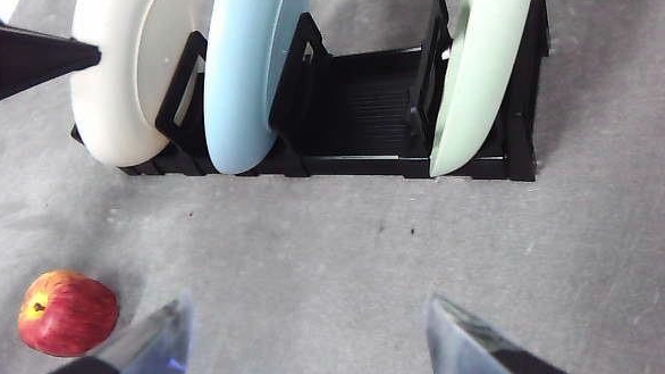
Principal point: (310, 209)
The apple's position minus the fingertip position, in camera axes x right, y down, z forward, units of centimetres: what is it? (-19.4, 5.5, 27.7)
